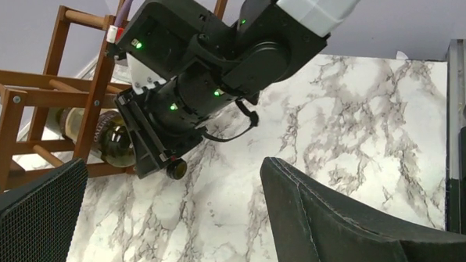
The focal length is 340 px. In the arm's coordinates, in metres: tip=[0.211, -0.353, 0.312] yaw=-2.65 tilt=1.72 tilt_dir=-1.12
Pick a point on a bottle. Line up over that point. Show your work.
Bottle: at (112, 149)
Spot straight below the gripper: below the image
Offset right in the image ≈ -0.146 m
Offset up in the image ≈ 0.229 m
Image right, in the arm's axes = (cos(yaw), sin(yaw)) = (cos(-2.65), sin(-2.65)) = (-0.882, -0.472)
Image up, in the arm's axes = (-sin(yaw), cos(yaw)) = (0.472, -0.882)
Move = offset right * image right + offset up * image up = -0.146 * (-0.882, -0.472) + 0.229 * (0.472, -0.882) = (0.237, -0.133) m
New position = tip + move = (0.211, -0.353) + (0.237, -0.133) = (0.448, -0.486) m
Length of the move = sqrt(0.237^2 + (-0.133)^2) = 0.272 m
Lined up to begin with (within 0.02 m)? 0.272 >= 0.02, so no
